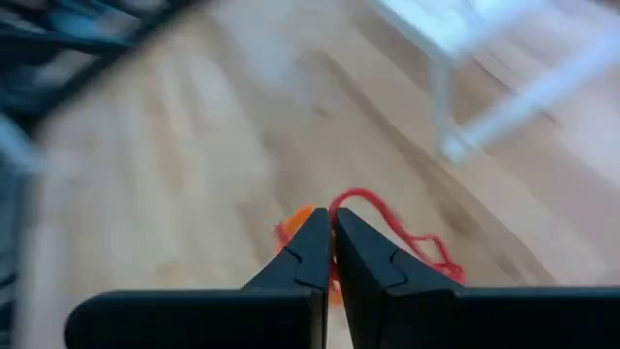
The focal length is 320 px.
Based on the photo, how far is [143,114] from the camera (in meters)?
0.47

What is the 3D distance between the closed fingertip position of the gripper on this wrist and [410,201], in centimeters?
17.4

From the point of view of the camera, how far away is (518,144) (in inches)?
9.89

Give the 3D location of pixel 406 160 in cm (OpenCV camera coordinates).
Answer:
(8.7, -1.1, 28.2)

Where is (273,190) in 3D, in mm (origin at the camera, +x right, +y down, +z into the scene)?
(-36, 18, 322)

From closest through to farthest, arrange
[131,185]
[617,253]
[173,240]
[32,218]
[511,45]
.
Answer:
1. [617,253]
2. [511,45]
3. [173,240]
4. [131,185]
5. [32,218]

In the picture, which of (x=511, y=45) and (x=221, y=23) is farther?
(x=221, y=23)

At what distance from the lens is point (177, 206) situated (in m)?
0.36

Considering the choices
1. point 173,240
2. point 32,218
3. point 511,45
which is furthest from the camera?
point 32,218

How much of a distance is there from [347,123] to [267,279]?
0.903 ft

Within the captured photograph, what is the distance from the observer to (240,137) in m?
0.37

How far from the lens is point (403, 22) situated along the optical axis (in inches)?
6.98

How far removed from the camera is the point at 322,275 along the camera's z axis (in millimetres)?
63

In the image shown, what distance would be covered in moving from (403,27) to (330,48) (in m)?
0.21

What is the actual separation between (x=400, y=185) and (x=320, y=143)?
0.09 metres

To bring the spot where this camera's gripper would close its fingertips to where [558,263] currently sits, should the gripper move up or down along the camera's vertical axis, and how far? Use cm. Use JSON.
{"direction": "down", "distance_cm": 4.3}

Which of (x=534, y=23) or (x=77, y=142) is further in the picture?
(x=77, y=142)

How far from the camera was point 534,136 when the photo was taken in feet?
0.82

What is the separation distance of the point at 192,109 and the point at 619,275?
1.478 feet

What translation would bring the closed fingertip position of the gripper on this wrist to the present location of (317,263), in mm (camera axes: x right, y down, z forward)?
(-9, 1, -41)

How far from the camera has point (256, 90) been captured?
1.299ft

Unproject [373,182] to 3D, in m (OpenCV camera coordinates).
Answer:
(0.059, 0.009, 0.285)

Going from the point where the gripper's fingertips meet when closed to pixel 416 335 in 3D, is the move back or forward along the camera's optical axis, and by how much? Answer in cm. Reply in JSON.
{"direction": "back", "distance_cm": 6.0}

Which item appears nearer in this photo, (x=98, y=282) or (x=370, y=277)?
(x=370, y=277)

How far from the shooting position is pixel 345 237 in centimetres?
8.8

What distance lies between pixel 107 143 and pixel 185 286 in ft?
0.95

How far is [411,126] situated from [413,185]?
0.06 m
